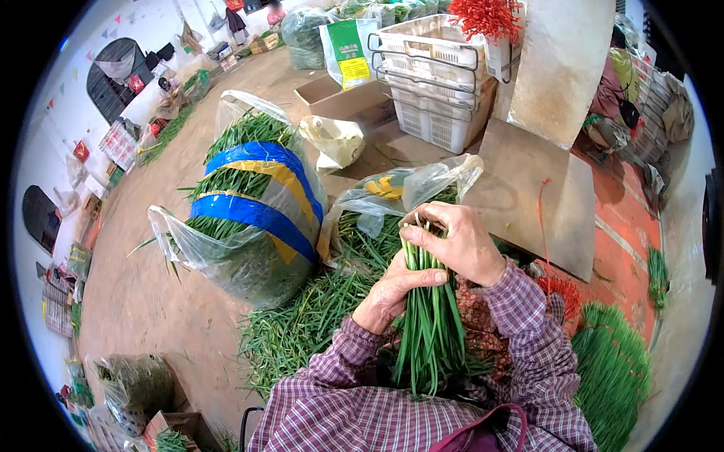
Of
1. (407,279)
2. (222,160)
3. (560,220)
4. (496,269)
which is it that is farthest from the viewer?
(222,160)

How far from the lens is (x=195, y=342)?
2.750 ft

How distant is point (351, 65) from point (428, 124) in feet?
1.76

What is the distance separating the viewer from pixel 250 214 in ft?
1.59

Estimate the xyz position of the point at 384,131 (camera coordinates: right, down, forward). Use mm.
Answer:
(89, -537, 1223)

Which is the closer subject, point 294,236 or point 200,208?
point 200,208

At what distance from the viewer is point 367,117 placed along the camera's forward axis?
112.5cm

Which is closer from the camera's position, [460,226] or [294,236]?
[460,226]

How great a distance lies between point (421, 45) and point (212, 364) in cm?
196.6

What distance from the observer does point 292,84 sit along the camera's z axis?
1884 millimetres

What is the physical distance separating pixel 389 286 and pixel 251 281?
455 millimetres

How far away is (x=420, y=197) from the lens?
21.55 inches

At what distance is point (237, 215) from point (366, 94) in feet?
2.84

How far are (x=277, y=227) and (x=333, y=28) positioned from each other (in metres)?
1.09

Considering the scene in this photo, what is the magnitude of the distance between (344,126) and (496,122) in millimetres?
653

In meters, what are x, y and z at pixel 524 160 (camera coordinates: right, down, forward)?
(0.464, -0.199, 0.555)

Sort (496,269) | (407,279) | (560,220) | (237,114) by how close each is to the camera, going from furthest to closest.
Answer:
(237,114) > (560,220) > (407,279) > (496,269)

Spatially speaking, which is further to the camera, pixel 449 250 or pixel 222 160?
pixel 222 160

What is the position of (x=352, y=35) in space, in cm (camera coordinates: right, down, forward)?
(-8.7, -103.3, 92.7)

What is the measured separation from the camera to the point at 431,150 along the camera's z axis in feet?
3.78

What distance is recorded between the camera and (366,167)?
114.9 centimetres

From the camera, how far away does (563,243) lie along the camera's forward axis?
1.438 ft

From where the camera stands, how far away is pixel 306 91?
1.11 meters
